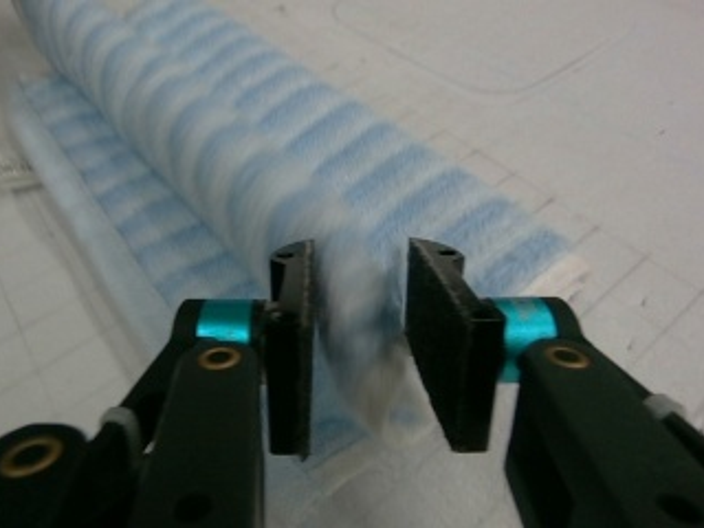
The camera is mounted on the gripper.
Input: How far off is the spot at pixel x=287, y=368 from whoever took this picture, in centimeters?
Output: ~7 cm
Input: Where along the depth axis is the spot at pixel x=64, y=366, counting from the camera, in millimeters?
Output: ~148 mm
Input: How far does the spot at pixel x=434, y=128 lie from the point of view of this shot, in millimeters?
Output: ~224 mm
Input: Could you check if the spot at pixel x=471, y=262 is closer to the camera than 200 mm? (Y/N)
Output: Y
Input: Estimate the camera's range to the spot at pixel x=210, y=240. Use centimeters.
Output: ~18 cm
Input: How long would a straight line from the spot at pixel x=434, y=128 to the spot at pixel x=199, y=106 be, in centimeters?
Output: ~11 cm
